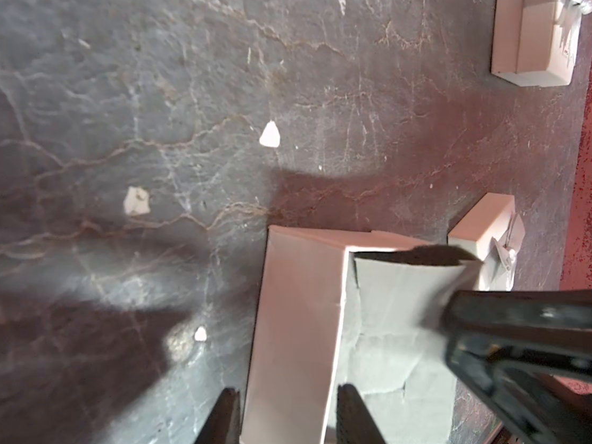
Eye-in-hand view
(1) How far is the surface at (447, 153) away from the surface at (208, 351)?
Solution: approx 17.8 centimeters
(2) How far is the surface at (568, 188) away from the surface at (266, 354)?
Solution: approx 56.7 centimeters
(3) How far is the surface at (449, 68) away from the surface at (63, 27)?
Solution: approx 19.7 centimeters
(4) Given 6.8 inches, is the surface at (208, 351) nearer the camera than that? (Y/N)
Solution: Y
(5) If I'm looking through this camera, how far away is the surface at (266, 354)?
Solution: Approximately 12.2 centimeters.
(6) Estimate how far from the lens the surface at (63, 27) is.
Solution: 7.4 centimeters from the camera.
